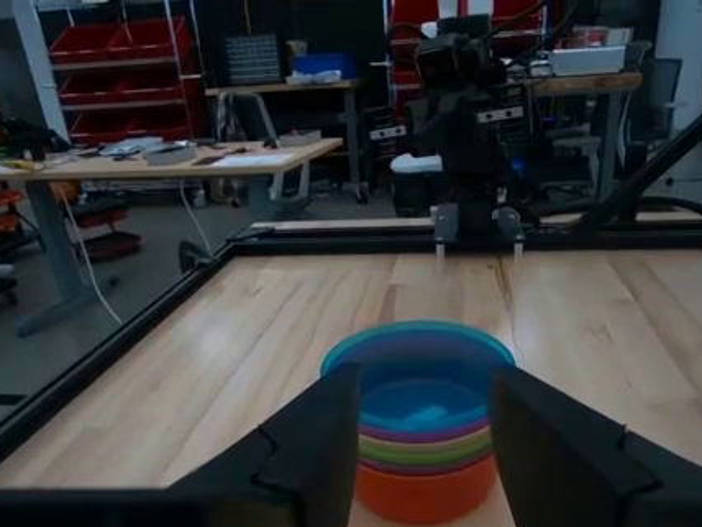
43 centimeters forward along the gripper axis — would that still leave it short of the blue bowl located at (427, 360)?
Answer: no
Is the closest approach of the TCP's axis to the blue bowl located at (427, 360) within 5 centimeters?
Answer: no
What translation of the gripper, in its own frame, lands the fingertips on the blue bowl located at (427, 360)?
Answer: right: 1.8 centimeters / down: 11.4 centimeters / forward: 24.6 centimeters
